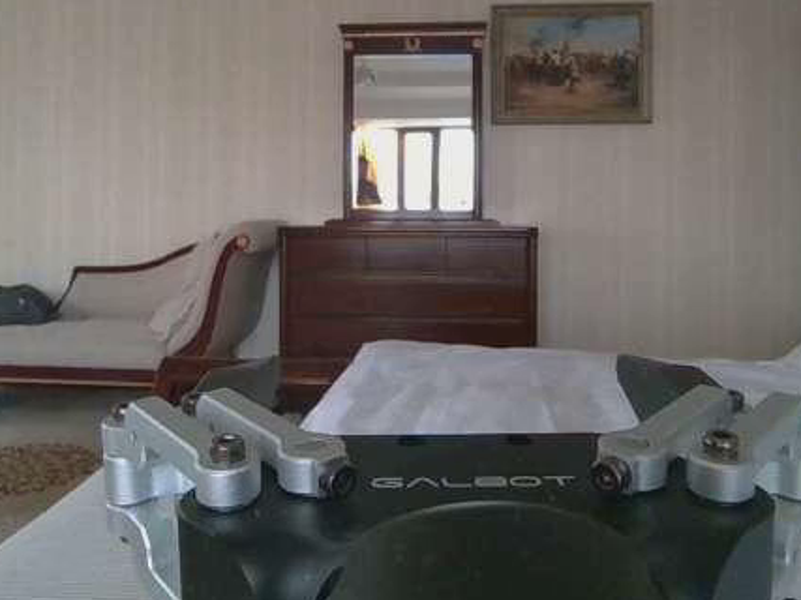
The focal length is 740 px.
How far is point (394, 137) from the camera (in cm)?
374.5
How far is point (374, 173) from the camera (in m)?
3.753
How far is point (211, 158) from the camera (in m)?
3.830
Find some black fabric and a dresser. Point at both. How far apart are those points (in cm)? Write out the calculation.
Black fabric: at (4, 304), depth ≈ 354.8 cm
Dresser: at (451, 284), depth ≈ 329.3 cm
Gap in the image plane ≈ 214.0 cm
Depth gap = 354.8 − 329.3 = 25.5 cm
Distance = √(gap in the image plane² + depth gap²) = √(214.0² + 25.5²) = 215.5 cm
